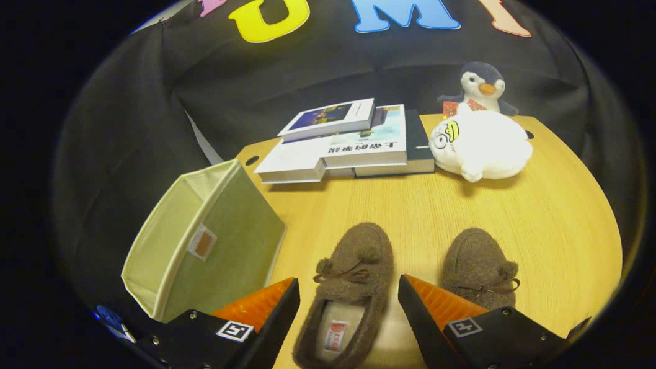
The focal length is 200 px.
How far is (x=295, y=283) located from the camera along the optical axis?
127 millimetres

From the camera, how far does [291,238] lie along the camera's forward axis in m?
0.342

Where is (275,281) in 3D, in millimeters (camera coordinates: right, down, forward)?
(-87, 173, 280)

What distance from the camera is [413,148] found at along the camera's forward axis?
37.2cm

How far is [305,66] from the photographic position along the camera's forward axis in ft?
1.990

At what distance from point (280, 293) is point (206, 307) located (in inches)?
6.15

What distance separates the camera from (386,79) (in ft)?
1.900

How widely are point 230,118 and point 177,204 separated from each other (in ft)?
2.100

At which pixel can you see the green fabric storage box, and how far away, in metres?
[206,244], 0.200 metres

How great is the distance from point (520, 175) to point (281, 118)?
31.92 inches

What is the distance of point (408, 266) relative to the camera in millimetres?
229

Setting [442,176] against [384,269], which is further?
[442,176]

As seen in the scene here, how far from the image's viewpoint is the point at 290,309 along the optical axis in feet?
0.344

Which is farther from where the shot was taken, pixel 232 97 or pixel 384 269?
pixel 232 97

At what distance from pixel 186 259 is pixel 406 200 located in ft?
1.084

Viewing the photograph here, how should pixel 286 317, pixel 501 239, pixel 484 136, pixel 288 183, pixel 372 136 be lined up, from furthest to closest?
pixel 288 183
pixel 372 136
pixel 484 136
pixel 501 239
pixel 286 317

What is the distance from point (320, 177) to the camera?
391 millimetres

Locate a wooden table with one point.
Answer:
[554, 219]

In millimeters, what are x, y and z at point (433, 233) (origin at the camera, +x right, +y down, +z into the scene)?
(150, 79, 255)
